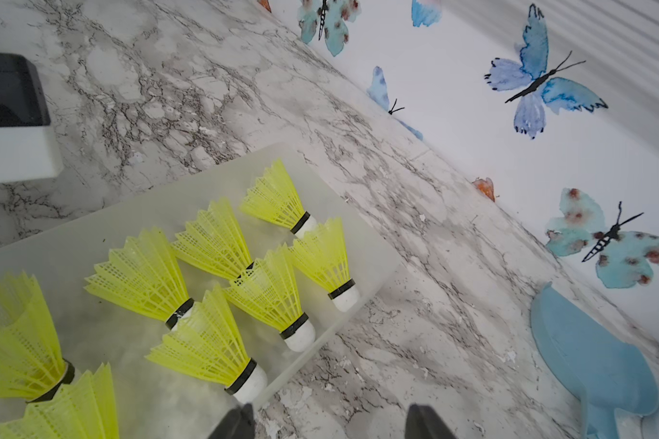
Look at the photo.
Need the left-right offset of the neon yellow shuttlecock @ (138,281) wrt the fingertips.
12.0 centimeters to the left
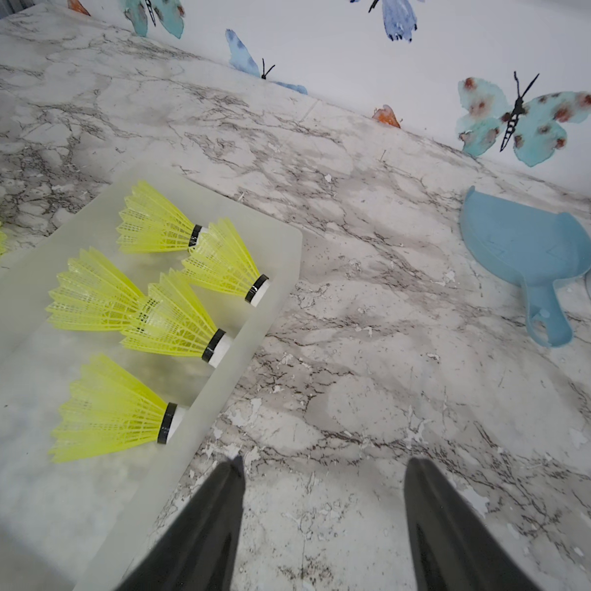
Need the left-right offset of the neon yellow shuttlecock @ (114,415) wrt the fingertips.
12.5 centimeters to the left
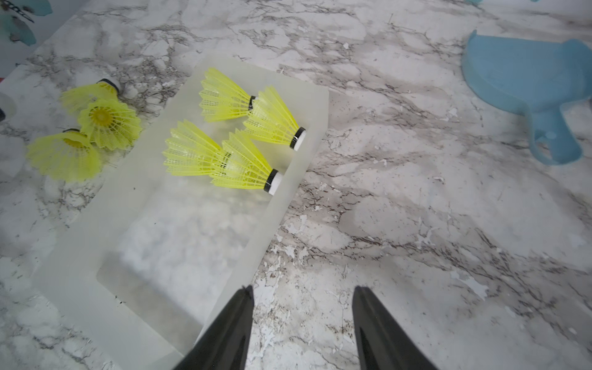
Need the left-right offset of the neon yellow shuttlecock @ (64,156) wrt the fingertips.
30.7 centimeters to the left
